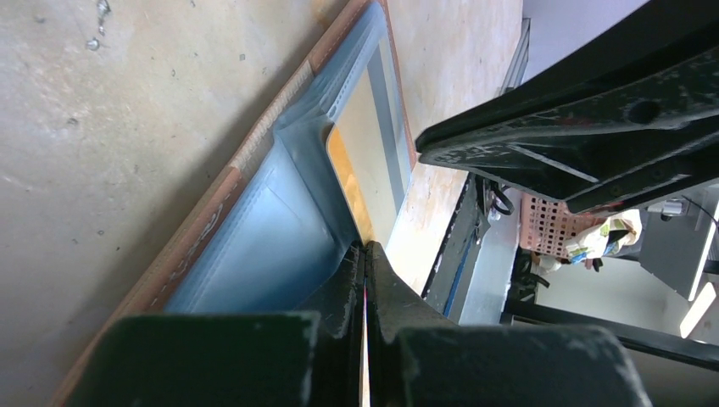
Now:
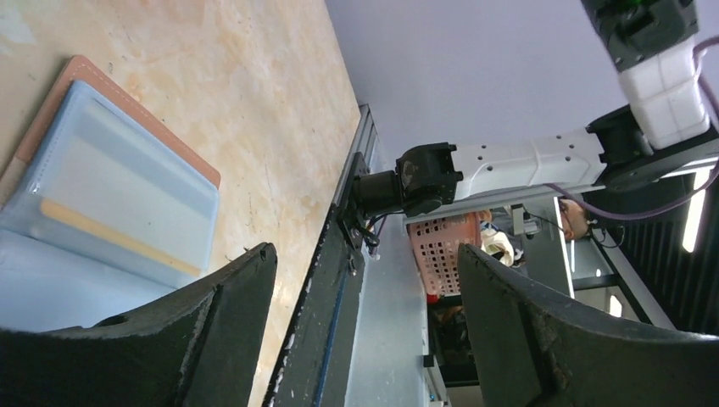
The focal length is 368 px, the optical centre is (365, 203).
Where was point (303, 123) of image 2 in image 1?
[474, 51]
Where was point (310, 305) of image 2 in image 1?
[435, 286]
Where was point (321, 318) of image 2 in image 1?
[441, 298]
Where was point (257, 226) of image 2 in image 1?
[411, 202]
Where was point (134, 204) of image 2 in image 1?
[306, 222]
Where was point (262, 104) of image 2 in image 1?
[445, 27]
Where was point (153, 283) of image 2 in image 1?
hidden
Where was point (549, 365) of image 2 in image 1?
on the gripper
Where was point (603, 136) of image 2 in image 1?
moved
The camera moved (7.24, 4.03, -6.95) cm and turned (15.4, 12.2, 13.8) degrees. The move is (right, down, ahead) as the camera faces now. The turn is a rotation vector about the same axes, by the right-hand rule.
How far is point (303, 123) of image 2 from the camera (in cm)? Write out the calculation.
Same point in image 1: (474, 51)
Lens distortion: small
Without the rotation = (474, 51) rotated by (-15.4, -12.2, -13.8) degrees = (364, 150)
Disparity in x = 364 − 303 = 61 px
Pixels from centre = 364 − 365 = -1 px
Depth = (focal length × move right − pixels from centre × move ahead) / disparity = (368 × 7.24 − (-1) × (-6.95)) / 61 = (2664.32 − 6.95) / 61 = 2657.37 / 61 = 43.6 cm
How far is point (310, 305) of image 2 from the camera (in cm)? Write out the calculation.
Same point in image 1: (435, 286)
Lens distortion: small
Without the rotation = (435, 286) rotated by (-15.4, -12.2, -13.8) degrees = (391, 383)
Disparity in x = 391 − 310 = 81 px
Pixels from centre = 391 − 365 = 26 px
Depth = (focal length × move right − pixels from centre × move ahead) / disparity = (368 × 7.24 − 26 × (-6.95)) / 81 = (2664.32 − (-180.7)) / 81 = 2845.02 / 81 = 35.1 cm
